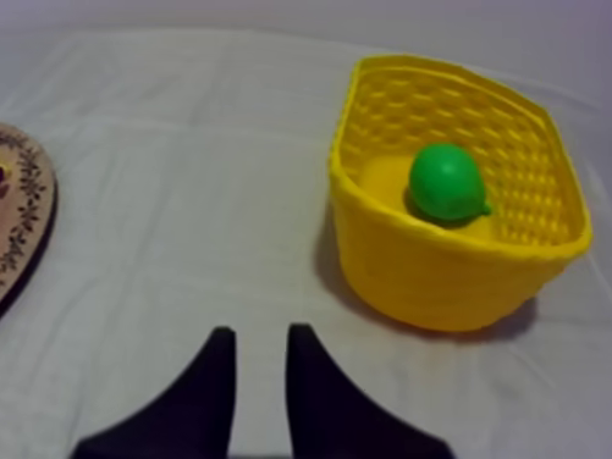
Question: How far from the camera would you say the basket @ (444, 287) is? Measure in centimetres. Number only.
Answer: 26.7

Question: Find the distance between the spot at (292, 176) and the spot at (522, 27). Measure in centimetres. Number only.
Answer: 42.8

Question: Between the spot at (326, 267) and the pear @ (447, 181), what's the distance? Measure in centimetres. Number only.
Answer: 12.6

